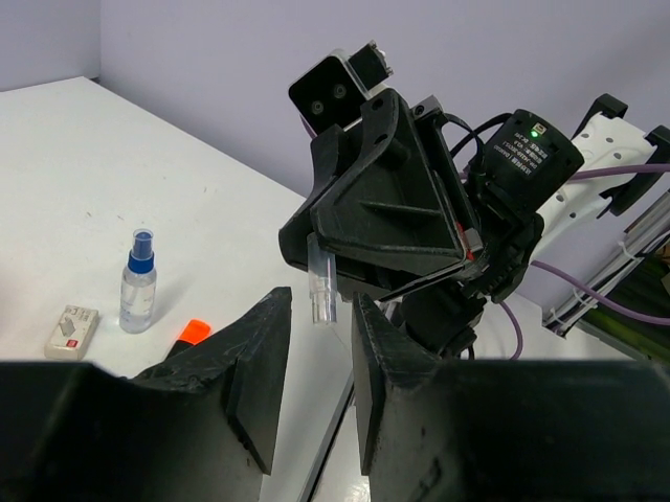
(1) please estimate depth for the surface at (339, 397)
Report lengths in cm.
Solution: 47.6 centimetres
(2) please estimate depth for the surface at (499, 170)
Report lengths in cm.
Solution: 28.3 centimetres
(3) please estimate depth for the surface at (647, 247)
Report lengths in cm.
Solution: 60.9 centimetres
